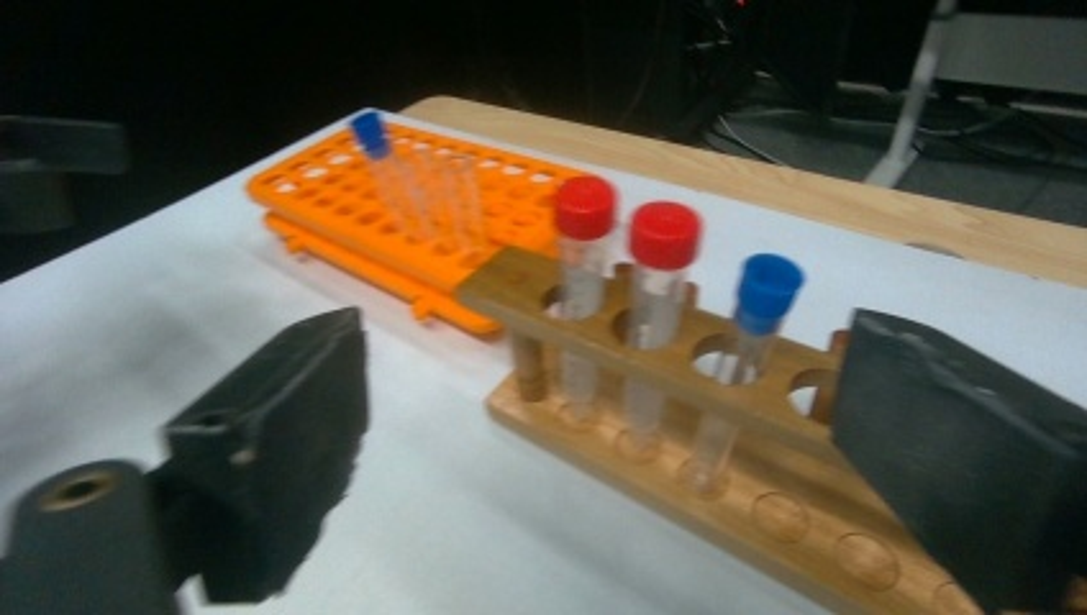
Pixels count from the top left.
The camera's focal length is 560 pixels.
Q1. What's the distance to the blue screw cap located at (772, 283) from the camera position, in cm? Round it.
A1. 15 cm.

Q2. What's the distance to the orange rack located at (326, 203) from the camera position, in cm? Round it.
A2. 38 cm.

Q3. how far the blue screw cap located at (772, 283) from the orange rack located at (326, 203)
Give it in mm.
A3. 314 mm.

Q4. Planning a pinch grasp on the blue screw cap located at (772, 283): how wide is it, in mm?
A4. 14 mm.

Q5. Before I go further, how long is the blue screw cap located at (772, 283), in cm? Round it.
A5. 2 cm.

